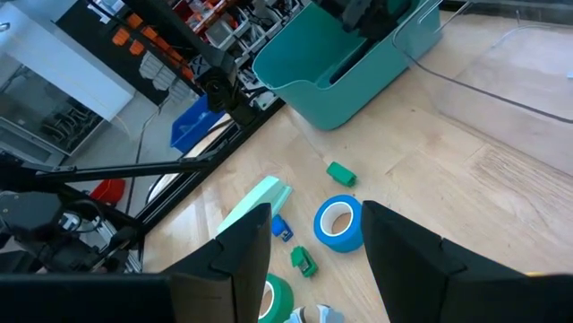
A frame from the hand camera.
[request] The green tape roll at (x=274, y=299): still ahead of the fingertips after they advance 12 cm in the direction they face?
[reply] yes
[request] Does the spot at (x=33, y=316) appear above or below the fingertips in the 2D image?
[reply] below
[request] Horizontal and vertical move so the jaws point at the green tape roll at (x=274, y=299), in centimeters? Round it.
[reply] left 3, down 20
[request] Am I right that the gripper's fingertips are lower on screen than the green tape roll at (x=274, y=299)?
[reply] no
